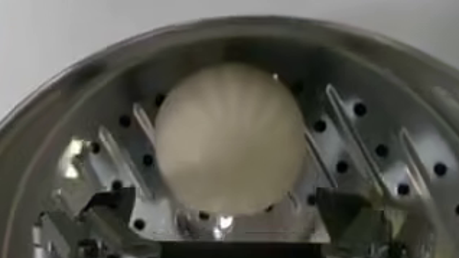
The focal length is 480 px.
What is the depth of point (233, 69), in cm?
23.7
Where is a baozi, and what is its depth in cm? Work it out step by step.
Location: (225, 134)
Edges: (205, 67), (255, 215)
Size in pixels = sqrt((255 - 205)^2 + (215 - 67)^2) = 156 px
Actual size ≈ 7.5 cm
Depth = focal length * actual size / size in pixels = 480 * 7.5 / 156 = 23.1 cm
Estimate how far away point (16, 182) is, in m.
0.255
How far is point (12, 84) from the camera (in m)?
0.415
